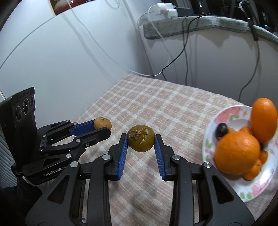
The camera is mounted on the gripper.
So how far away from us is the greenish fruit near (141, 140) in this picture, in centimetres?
10.9
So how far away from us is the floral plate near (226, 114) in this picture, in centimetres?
15.5
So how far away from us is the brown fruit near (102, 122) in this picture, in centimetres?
15.0
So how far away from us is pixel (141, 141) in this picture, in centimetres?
10.9
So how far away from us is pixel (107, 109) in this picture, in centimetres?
34.0
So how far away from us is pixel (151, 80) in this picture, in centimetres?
36.7
